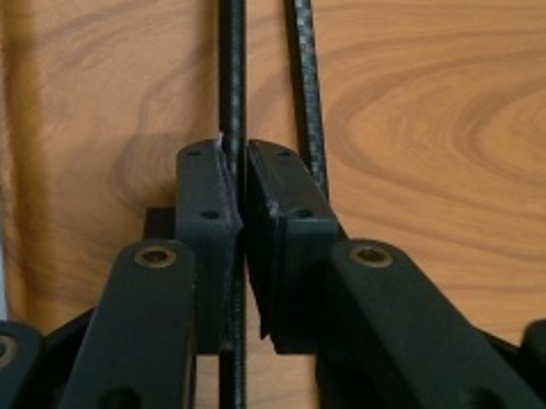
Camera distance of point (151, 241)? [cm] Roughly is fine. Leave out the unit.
7
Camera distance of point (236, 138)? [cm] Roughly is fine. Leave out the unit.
10
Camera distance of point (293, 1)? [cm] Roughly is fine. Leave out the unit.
13
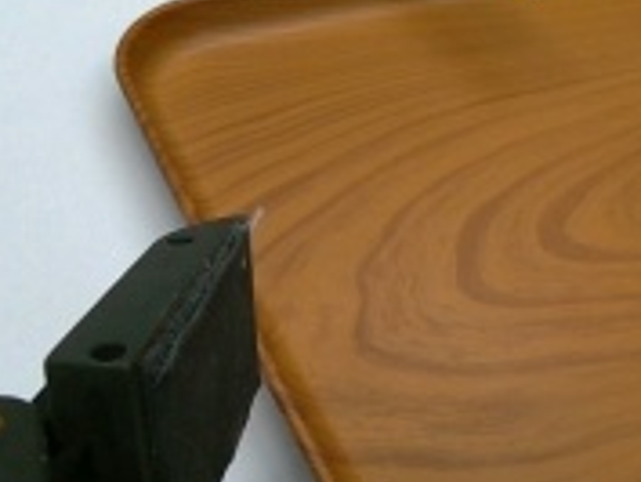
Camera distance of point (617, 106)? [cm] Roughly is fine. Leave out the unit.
23
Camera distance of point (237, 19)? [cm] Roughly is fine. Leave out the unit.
25
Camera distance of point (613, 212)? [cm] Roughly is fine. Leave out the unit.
20
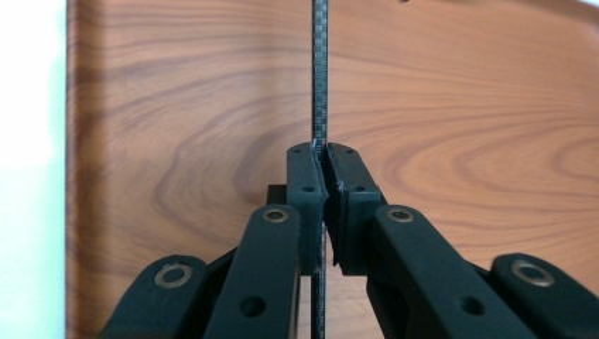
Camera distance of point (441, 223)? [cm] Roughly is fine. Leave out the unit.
16
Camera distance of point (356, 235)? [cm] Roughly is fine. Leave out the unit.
8
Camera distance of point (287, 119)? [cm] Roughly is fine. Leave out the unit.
13
